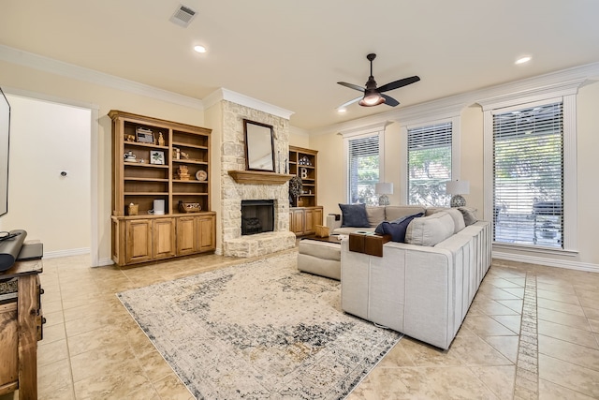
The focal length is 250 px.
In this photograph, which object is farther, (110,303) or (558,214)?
(558,214)

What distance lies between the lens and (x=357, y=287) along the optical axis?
2287mm

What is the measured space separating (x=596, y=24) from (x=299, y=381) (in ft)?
15.8

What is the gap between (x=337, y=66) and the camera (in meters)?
3.80

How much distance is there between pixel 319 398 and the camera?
142 centimetres

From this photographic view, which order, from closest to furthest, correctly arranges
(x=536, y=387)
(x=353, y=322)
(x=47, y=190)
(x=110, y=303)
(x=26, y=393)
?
(x=26, y=393) → (x=536, y=387) → (x=353, y=322) → (x=110, y=303) → (x=47, y=190)

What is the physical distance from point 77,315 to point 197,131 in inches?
135

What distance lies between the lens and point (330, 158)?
7.19 metres

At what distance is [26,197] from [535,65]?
869cm

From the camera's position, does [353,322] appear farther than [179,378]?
Yes

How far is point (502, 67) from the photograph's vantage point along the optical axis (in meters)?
3.87

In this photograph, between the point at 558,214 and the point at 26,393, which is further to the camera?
the point at 558,214

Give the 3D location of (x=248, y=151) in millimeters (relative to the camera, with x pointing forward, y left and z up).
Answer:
(5145, 1050, 1002)

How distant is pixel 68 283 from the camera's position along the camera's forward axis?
10.8 feet

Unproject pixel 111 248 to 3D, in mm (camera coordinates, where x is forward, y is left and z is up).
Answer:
(4203, 3156, -819)

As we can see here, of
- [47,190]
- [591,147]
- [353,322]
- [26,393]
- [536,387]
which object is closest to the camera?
[26,393]

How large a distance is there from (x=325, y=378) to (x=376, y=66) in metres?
3.98

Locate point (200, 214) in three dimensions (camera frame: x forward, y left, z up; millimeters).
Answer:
(4750, 1877, -267)

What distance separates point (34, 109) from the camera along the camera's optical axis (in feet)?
14.8

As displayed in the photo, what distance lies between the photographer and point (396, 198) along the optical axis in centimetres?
577

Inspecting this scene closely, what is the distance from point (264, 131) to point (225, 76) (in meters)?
1.49

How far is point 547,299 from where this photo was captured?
9.29 ft

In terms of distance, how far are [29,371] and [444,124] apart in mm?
6386
